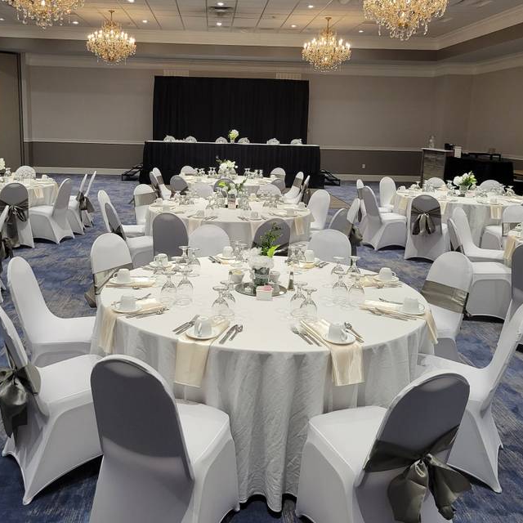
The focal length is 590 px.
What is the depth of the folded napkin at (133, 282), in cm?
361.5
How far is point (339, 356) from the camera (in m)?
2.701
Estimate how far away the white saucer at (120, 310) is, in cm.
313.5
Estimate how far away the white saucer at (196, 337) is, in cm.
281.4
